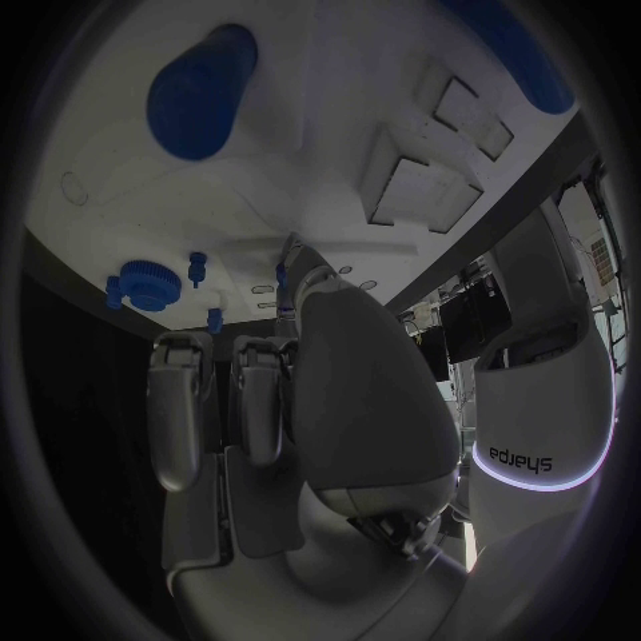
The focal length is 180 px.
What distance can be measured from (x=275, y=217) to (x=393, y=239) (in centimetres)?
10.2

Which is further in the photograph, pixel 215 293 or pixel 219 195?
pixel 215 293

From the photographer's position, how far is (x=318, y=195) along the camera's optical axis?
0.098 meters

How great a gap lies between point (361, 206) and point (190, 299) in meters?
0.199

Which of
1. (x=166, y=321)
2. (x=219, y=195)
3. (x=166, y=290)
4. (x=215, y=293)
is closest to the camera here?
(x=219, y=195)

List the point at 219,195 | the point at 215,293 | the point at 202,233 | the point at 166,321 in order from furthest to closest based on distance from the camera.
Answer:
the point at 166,321, the point at 215,293, the point at 202,233, the point at 219,195

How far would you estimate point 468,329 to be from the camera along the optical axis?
0.848 m

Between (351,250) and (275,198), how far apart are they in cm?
7.3

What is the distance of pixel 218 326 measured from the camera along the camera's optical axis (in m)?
0.217

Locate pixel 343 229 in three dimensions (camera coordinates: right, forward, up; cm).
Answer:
(2.1, 12.7, 5.5)

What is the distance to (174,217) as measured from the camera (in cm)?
8.3

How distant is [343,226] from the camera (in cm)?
12.4

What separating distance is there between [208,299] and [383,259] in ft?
0.647

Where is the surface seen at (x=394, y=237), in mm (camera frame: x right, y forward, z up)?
(68, 141, 58)

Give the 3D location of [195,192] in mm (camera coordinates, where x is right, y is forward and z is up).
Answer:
(-67, 75, 56)

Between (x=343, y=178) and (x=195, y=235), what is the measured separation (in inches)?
4.04

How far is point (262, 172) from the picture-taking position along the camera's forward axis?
7.8 cm

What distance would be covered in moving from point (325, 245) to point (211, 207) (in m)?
0.086

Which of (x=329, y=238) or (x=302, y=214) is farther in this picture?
(x=329, y=238)

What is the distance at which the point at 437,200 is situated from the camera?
0.082 metres

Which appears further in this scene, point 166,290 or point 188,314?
point 188,314

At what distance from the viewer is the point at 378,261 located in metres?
0.159

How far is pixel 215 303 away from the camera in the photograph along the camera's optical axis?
0.204 metres
